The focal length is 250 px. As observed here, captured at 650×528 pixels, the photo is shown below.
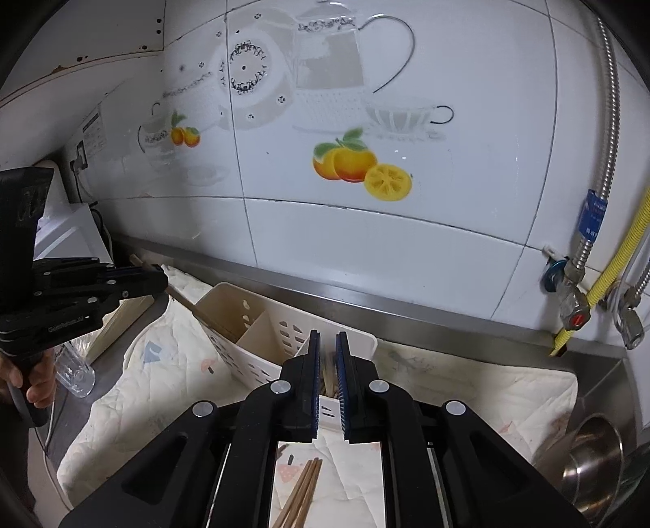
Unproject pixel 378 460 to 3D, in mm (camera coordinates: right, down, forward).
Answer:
(66, 223, 238)

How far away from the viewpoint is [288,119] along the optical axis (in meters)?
0.214

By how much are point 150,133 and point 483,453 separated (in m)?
0.483

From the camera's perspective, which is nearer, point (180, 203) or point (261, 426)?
point (261, 426)

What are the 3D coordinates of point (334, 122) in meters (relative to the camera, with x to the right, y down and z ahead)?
(0.010, -0.144, 0.202)

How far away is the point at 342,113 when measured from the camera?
19.4 cm

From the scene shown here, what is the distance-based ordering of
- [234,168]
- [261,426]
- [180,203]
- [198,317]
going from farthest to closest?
1. [180,203]
2. [234,168]
3. [198,317]
4. [261,426]

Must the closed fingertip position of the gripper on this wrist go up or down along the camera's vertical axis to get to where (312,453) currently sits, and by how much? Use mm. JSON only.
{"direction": "down", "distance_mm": 180}

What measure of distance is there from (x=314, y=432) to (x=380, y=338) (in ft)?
0.862

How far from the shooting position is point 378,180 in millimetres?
224

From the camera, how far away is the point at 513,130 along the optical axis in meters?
0.140

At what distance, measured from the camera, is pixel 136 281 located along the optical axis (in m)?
0.147

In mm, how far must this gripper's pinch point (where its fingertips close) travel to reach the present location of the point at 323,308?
190

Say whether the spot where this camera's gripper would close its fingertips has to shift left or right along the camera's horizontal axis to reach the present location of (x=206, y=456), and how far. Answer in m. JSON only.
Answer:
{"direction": "left", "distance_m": 0.030}

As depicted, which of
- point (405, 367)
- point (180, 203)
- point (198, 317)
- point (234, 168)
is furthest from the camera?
point (180, 203)

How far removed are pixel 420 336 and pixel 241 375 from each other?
229 mm

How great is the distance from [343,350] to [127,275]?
0.161 m

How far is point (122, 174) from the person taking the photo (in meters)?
0.367

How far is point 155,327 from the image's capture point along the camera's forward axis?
1.265 ft

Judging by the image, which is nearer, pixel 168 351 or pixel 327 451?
pixel 327 451

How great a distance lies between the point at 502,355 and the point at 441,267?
0.153 metres

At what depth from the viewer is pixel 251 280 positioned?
0.342 meters

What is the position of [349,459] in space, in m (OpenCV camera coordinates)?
(0.030, 0.222, 0.242)

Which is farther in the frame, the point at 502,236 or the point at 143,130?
the point at 143,130

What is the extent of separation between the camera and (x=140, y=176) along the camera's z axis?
34.6 centimetres

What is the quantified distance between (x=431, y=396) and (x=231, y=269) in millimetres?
342

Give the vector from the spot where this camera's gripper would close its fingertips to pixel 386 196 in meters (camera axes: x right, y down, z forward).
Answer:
(0.060, -0.114, 0.101)
